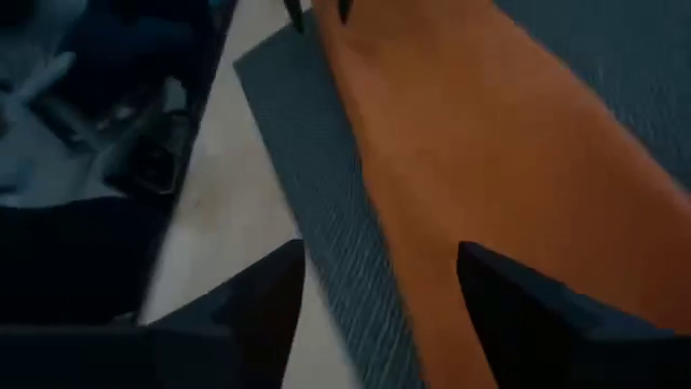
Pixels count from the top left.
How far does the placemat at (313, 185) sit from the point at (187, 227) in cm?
12.3 centimeters.
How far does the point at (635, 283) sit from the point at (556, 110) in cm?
9.8 centimeters.
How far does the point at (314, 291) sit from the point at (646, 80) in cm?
22.0 centimeters.
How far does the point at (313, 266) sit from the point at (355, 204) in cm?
4.8 centimeters.
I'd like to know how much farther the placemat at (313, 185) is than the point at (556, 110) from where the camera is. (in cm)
6.3 centimeters.
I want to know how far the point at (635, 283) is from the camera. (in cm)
14.1 centimeters.
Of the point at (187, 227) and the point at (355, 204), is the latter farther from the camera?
No.
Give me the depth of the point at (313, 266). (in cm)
22.1 centimeters.
